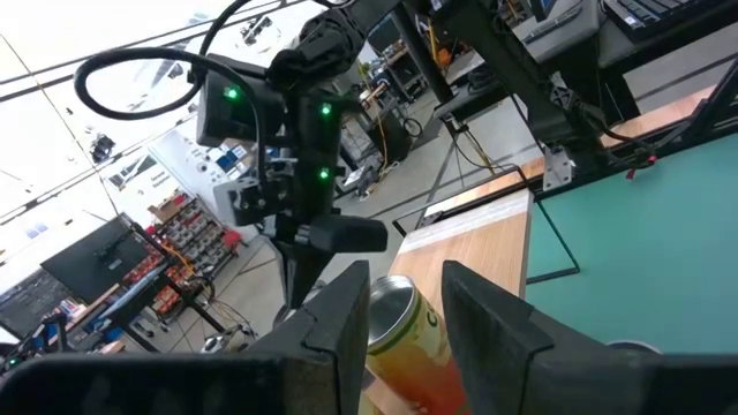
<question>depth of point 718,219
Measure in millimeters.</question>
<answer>433</answer>
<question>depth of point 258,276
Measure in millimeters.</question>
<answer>4557</answer>
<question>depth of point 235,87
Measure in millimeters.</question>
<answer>309</answer>
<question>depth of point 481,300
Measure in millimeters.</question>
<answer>78</answer>
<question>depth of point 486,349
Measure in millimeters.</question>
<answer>73</answer>
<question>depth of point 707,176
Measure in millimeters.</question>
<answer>490</answer>
